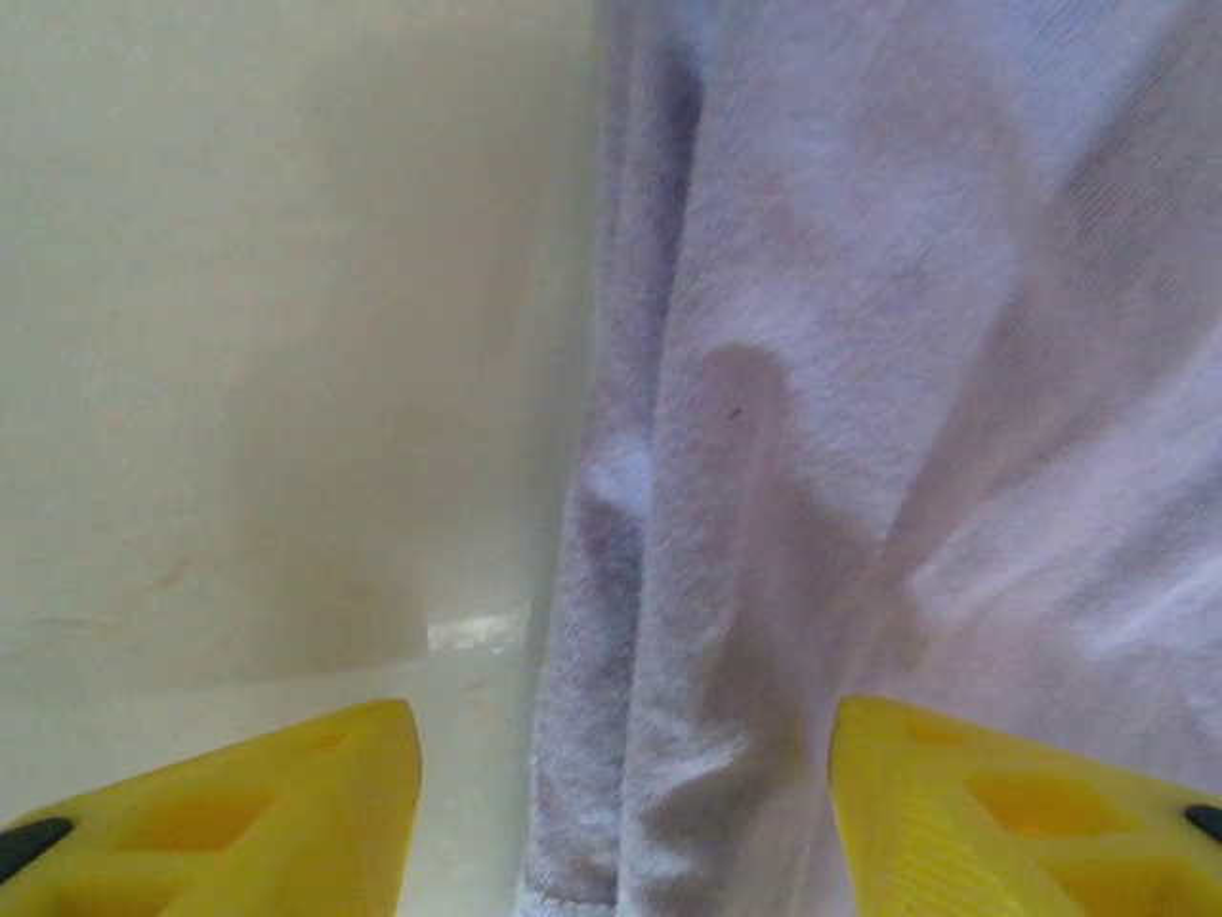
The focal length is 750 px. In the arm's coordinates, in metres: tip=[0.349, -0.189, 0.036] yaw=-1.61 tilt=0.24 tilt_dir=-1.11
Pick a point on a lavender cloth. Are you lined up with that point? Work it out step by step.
Lavender cloth: pixel (902, 447)
Spot straight below the gripper: (624, 737)
Offset right in the image: about 0.031 m
Offset up in the image: about 0.036 m
Image right, in the arm's axes = (cos(yaw), sin(yaw)) = (cos(-1.61), sin(-1.61)) = (-0.039, -0.999)
Image up, in the arm's axes = (-sin(yaw), cos(yaw)) = (0.999, -0.039)
Move = offset right * image right + offset up * image up = 0.031 * (-0.039, -0.999) + 0.036 * (0.999, -0.039) = (0.035, -0.032) m
Goal = tip + move = (0.349, -0.189) + (0.035, -0.032) = (0.384, -0.221) m
Distance to move = sqrt(0.035^2 + (-0.032)^2) = 0.047 m
Lined up (within 0.02 m)? 0.047 >= 0.02, so no
